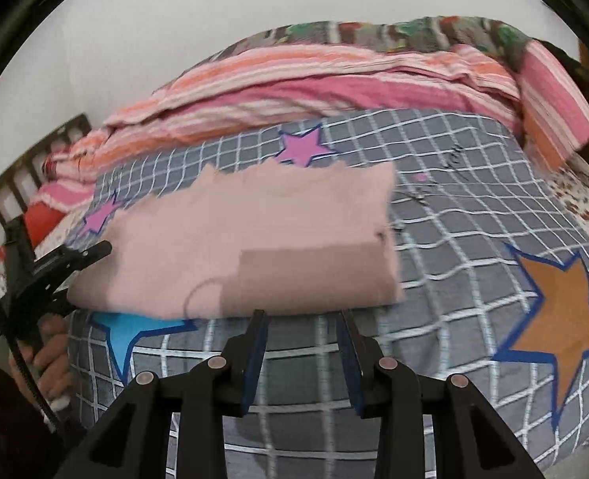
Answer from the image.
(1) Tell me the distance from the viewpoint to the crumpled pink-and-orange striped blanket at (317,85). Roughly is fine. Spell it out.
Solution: Forty centimetres.
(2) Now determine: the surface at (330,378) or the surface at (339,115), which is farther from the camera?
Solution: The surface at (339,115).
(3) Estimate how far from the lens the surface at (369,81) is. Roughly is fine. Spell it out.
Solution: Thirty-eight centimetres.
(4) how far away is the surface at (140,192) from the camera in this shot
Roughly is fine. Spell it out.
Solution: Forty-six centimetres.
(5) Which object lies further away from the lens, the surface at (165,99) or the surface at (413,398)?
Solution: The surface at (165,99).
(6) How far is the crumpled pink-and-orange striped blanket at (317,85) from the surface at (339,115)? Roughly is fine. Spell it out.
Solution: Seven centimetres.
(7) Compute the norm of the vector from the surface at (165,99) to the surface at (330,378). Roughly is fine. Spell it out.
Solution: Sixty-two centimetres.
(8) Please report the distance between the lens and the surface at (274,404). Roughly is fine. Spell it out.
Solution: Thirteen centimetres.
